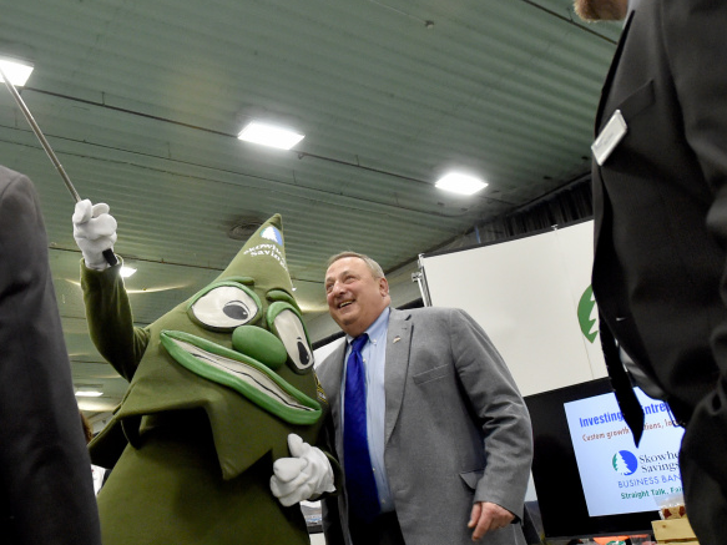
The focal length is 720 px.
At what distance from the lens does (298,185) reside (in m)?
7.46

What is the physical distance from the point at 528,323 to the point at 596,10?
12.0 feet

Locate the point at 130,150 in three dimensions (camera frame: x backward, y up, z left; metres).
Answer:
(-6.34, 1.12, 2.12)

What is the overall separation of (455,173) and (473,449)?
6.00m

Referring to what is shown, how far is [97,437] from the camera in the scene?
172 centimetres

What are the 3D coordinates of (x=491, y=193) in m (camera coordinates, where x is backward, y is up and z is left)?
(-8.40, 0.90, -1.43)

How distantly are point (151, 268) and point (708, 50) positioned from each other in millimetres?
8841

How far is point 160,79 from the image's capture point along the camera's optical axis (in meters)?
5.49

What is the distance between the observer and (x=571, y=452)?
261 cm

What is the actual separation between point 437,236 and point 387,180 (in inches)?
74.5

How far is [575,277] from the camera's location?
15.4ft

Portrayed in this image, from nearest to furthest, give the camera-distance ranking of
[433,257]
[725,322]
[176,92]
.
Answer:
[725,322], [433,257], [176,92]

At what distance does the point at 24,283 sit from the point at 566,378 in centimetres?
408

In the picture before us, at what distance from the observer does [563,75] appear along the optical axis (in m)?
6.42

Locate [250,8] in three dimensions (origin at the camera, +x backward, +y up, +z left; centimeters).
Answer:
(-495, 185, 80)

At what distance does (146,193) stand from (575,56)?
419cm

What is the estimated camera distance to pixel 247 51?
17.6ft

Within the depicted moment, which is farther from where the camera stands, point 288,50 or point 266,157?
point 266,157

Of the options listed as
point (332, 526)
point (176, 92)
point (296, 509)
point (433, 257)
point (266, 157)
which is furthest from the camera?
point (266, 157)

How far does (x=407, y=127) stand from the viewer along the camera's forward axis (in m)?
6.78

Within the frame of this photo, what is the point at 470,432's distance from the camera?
202 cm

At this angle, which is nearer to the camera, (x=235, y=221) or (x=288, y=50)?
(x=288, y=50)

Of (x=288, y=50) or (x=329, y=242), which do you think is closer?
(x=288, y=50)
